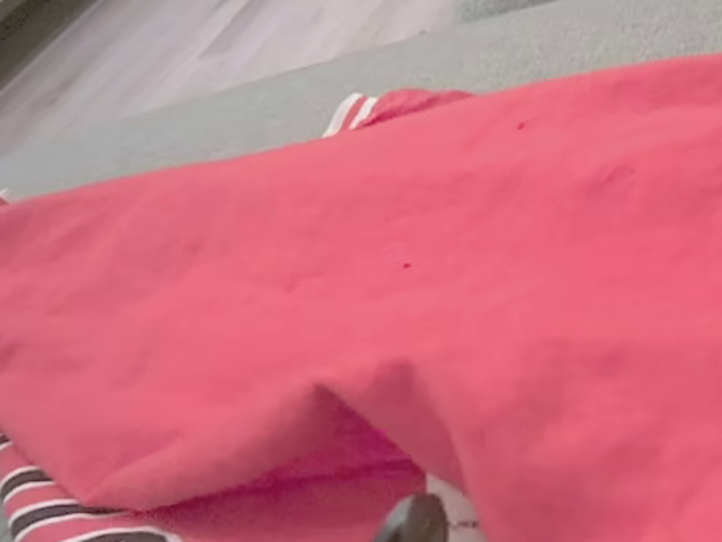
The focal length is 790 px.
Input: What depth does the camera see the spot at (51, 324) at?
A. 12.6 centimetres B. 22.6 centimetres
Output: B
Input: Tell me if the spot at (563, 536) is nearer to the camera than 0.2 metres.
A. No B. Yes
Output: B
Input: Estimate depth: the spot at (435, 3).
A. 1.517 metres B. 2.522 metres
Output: A
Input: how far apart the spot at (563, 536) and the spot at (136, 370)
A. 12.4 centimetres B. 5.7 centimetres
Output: A
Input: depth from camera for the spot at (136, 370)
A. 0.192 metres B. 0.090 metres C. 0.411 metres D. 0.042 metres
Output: A
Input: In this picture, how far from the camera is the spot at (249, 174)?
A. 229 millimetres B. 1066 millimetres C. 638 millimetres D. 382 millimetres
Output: A
